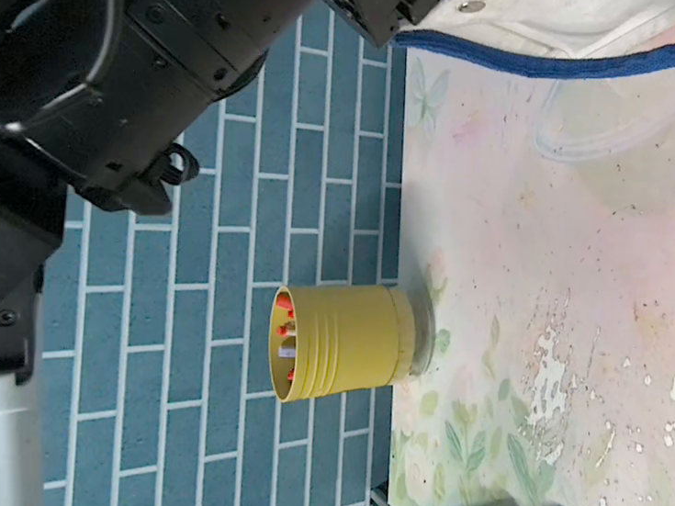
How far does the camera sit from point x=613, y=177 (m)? I'd say 0.446 meters.
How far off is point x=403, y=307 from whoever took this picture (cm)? It's roughly 74.7 centimeters from the lens.
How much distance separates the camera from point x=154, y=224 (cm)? Looks like 79.6 centimeters.
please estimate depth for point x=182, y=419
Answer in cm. 82.4 centimeters or so.
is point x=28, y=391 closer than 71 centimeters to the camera yes
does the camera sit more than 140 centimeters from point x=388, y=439 no
